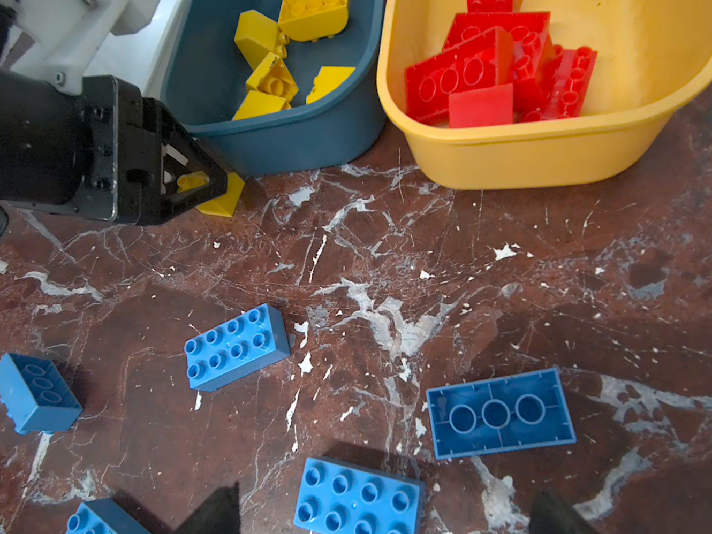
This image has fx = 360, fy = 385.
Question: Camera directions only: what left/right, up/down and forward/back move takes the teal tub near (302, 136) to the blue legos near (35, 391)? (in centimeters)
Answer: left: 20.3 centimeters, down: 16.1 centimeters, forward: 3.3 centimeters

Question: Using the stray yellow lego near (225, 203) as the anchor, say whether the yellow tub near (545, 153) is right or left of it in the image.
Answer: right

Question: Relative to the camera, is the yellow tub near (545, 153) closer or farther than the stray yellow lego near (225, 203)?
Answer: closer

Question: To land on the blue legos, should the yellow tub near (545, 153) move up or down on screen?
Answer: down

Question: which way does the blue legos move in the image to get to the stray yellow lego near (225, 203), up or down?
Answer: up

